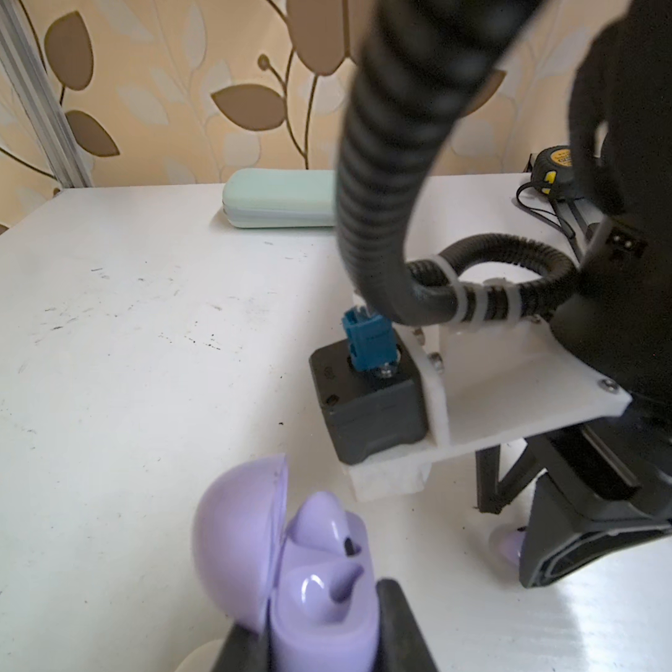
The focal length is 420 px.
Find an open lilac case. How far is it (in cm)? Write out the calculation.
Pixel: (234, 549)
Opposite edges: (246, 627), (370, 554)
Size in the image = sqrt((370 - 246)^2 + (627 - 554)^2) = 144 px
True size ≈ 2.8 cm
Distance from the camera = focal length * true size / size in the image = 420 * 2.8 / 144 = 8.2 cm
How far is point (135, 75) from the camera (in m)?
0.61
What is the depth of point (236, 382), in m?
0.32
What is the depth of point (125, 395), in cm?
32.5
